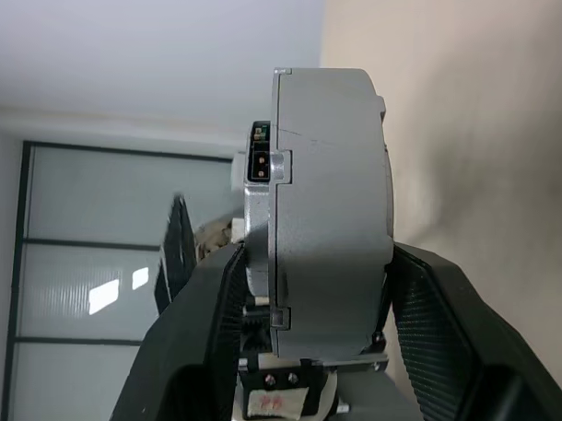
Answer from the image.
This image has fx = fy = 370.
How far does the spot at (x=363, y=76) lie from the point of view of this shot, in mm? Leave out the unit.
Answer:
110
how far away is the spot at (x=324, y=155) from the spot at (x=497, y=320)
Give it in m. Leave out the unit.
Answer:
0.050
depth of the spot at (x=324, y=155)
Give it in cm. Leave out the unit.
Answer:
9.1
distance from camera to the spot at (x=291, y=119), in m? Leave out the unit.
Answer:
0.097
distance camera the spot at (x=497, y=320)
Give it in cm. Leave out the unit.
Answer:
6.7
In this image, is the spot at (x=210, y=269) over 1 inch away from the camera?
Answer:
Yes.
